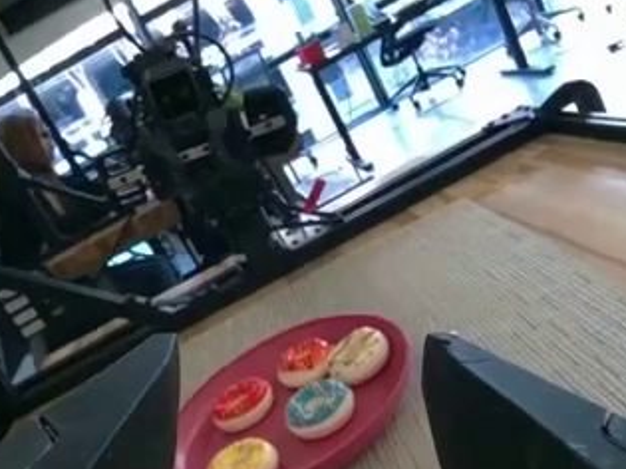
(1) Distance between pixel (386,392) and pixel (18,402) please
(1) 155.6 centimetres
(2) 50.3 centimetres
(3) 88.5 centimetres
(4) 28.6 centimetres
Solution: 2
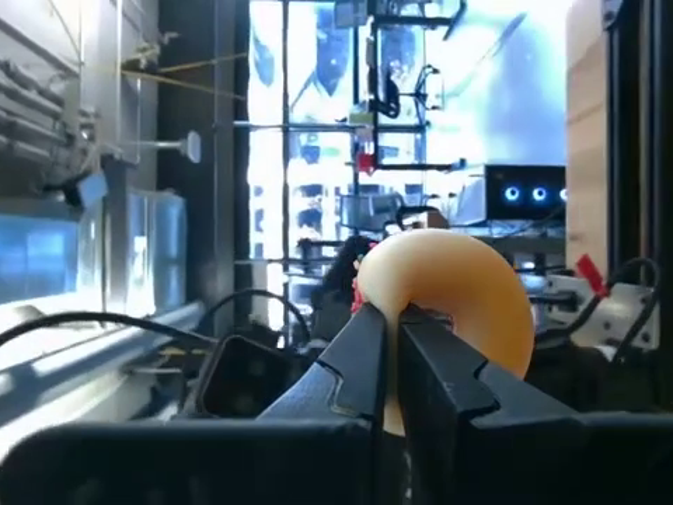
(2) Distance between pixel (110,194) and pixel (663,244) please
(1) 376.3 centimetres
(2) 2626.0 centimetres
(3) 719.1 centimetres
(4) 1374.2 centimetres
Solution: 1
